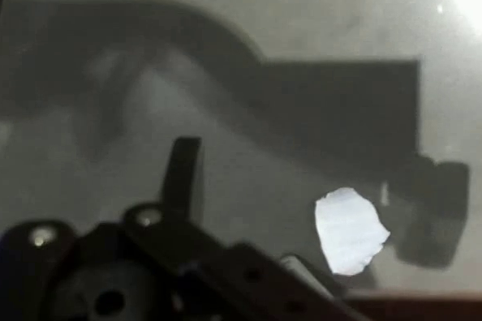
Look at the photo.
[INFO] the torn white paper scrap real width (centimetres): 3.4
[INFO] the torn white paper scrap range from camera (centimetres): 30.6
